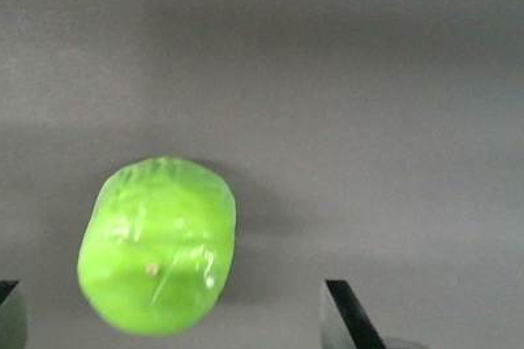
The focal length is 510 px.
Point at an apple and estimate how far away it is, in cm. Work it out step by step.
Pixel: (158, 246)
Endpoints: (130, 332), (187, 161)
Apparent size = sqrt((187 - 130)**2 + (332 - 161)**2) = 180 px
True size ~ 7.4 cm
Distance = focal length * true size / apparent size = 510 * 7.4 / 180 = 21.0 cm
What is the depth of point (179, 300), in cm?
19.6
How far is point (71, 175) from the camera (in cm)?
26.3
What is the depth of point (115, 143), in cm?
26.2
